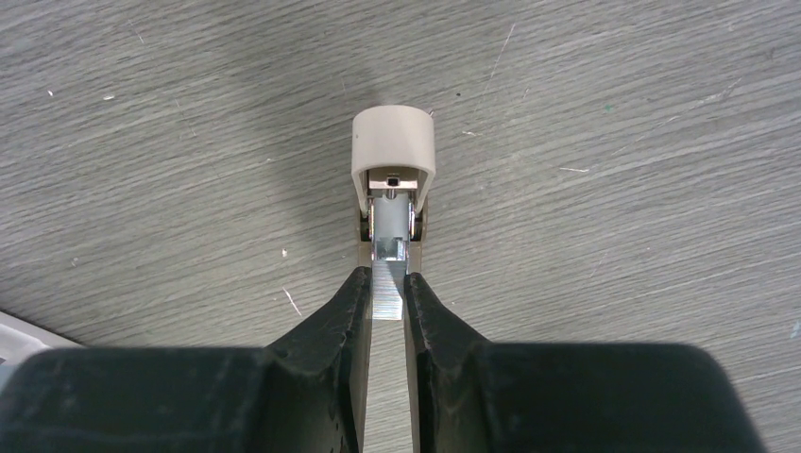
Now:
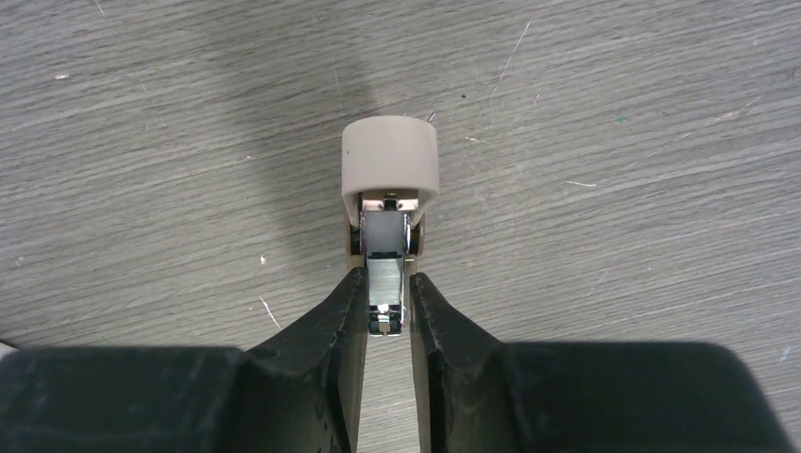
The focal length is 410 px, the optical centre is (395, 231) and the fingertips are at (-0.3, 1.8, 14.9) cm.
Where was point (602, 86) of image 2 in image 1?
[587, 77]
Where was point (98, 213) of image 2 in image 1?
[140, 216]
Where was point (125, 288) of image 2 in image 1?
[163, 283]
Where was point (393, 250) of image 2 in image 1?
[399, 235]
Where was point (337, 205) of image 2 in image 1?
[349, 199]
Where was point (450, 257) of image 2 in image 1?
[455, 244]
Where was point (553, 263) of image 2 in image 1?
[554, 246]
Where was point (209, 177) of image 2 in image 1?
[234, 179]
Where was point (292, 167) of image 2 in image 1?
[307, 166]
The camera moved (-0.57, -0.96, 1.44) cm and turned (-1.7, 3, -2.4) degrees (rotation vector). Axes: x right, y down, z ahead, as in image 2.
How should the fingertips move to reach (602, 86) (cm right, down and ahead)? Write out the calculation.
Match in image 1: (587, 77)
Lens distortion: small
Corrected for the turn = (587, 77) rotated by (1.7, -3, 2.4) degrees = (570, 74)
Parallax in x = 570 - 602 = -32 px
Pixels from centre = 570 - 395 = 175 px
Depth = (focal length * move right - pixels from centre * move ahead) / parallax = (410 * (-0.57) - 175 * 1.44) / (-32) = (-233.7 - 252) / (-32) = -485.7 / (-32) = 15.2 cm
Right of the camera = (x - centre x) * depth / focal length = (602 - 395) * 15.2 / 410 = 7.7 cm
Down from the camera = (y - centre y) * depth / focal length = (86 - 231) * 15.2 / 410 = -5.4 cm
From the fingertips = (right, down, depth) - fingertips = (7.7, -5.4, 15.2) - (-0.3, 1.8, 14.9) = (8.0, -7.2, 0.3) cm
Would closing now pinch that exact spot? no
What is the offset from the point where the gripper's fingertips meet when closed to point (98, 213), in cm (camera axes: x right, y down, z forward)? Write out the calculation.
Match in image 1: (140, 216)
Lens distortion: small
Corrected for the turn = (140, 216) rotated by (1.7, -3, 2.4) degrees = (110, 192)
Parallax in y = 192 - 213 = -21 px
Pixels from centre = 192 - 231 = -39 px
Depth = (focal length * move down - pixels from centre * move ahead) / parallax = (410 * (-0.96) - (-39) * 1.44) / (-21) = (-393.6 - (-56.16)) / (-21) = -337.44 / (-21) = 16.1 cm
Right of the camera = (x - centre x) * depth / focal length = (98 - 395) * 16.1 / 410 = -11.7 cm
Down from the camera = (y - centre y) * depth / focal length = (213 - 231) * 16.1 / 410 = -0.7 cm
From the fingertips = (right, down, depth) - fingertips = (-11.7, -0.7, 16.1) - (-0.3, 1.8, 14.9) = (-11.4, -2.5, 1.2) cm
Would closing now pinch that exact spot? no
